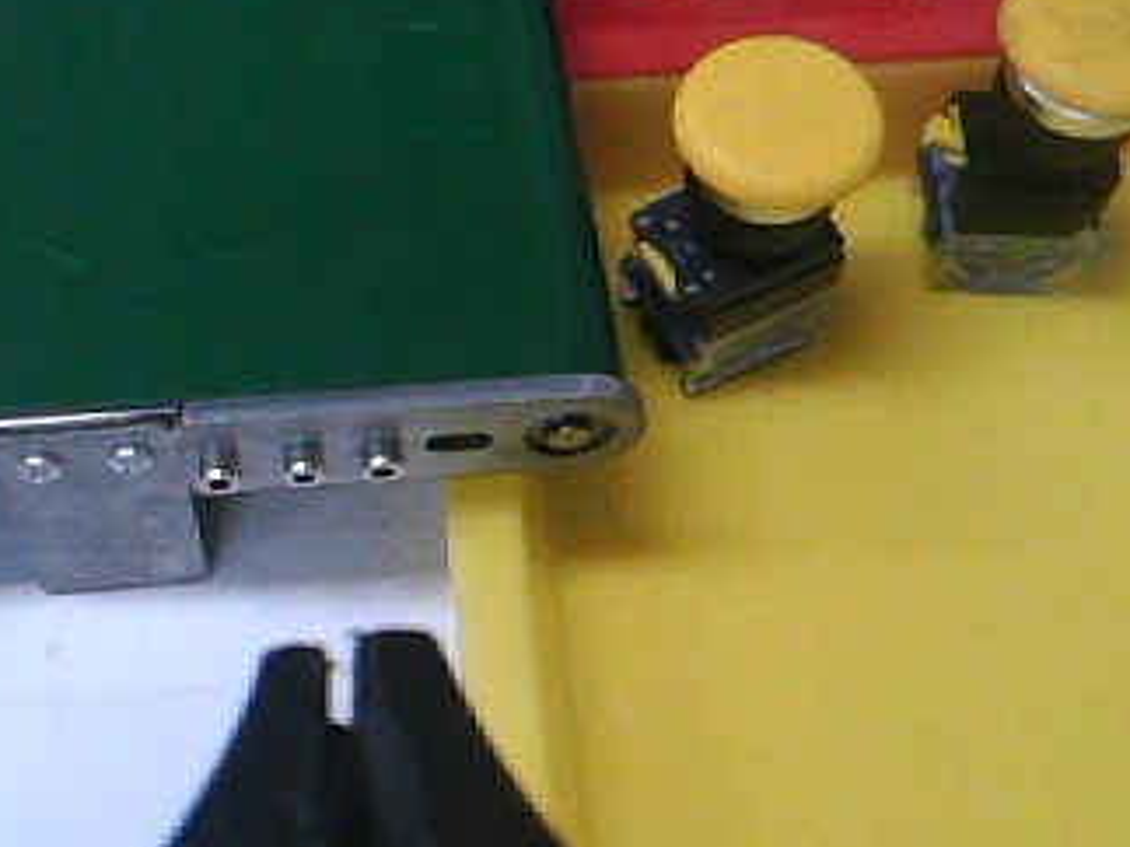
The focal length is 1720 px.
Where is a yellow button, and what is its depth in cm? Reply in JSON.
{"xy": [778, 124], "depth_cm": 31.0}
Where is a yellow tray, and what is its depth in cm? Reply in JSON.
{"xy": [988, 684], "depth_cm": 33.5}
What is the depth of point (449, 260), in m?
0.305
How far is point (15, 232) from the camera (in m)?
0.309
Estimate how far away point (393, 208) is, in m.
0.311
